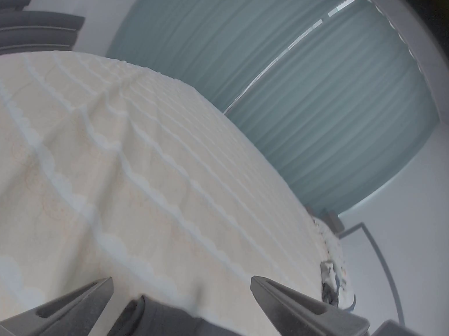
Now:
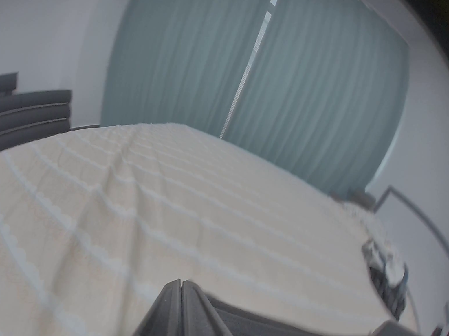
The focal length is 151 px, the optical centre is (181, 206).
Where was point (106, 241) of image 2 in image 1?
[73, 171]
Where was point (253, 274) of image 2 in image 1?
[231, 254]
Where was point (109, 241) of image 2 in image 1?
[77, 171]
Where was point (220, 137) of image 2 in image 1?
[224, 112]
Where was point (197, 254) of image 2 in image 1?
[179, 215]
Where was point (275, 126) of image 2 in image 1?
[281, 124]
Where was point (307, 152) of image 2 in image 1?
[300, 160]
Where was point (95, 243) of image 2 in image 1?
[59, 170]
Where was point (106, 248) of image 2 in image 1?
[71, 180]
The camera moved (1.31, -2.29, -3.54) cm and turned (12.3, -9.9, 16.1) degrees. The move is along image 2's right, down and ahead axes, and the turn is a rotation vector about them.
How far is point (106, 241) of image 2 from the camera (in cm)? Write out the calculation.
Match in image 1: (73, 171)
Lens distortion: too large to triangulate
Estimated depth ≈ 17.6 cm
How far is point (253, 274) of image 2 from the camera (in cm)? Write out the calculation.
Match in image 1: (231, 254)
Lens distortion: too large to triangulate
Estimated depth ≈ 20.0 cm
